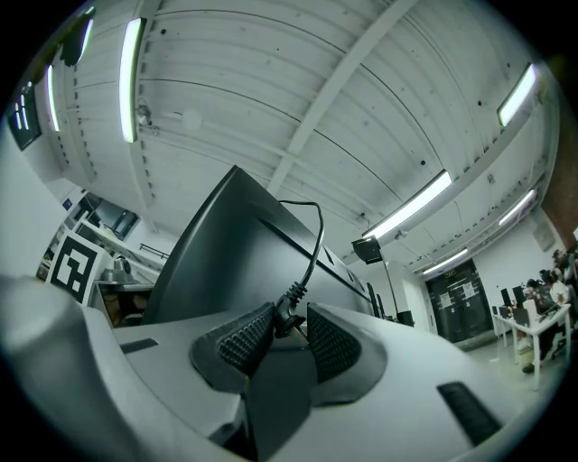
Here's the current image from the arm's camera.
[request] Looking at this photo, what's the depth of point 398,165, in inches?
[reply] 47.1 in
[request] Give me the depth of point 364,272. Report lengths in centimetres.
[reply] 342.1 cm
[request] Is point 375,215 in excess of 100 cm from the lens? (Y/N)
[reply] Y
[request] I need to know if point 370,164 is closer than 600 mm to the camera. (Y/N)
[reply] N
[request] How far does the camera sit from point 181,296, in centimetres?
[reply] 8.5 cm
